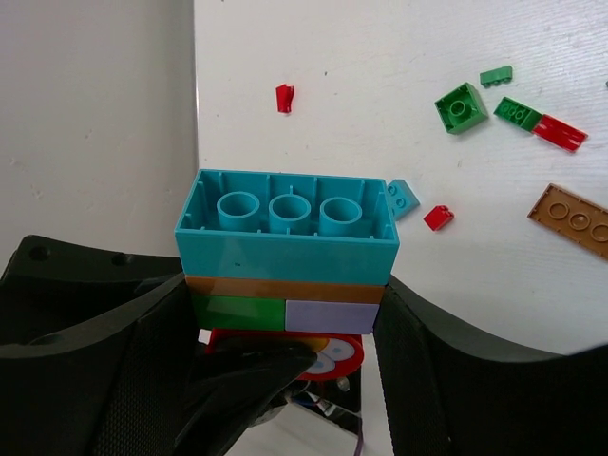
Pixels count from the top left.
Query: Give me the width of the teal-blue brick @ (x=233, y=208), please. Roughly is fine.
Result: 4 cm
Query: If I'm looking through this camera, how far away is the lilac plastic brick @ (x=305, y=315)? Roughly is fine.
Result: 13 cm
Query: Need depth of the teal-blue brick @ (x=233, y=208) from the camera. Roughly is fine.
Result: 12 cm
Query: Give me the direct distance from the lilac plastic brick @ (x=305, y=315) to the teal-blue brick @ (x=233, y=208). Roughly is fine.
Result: 4 cm
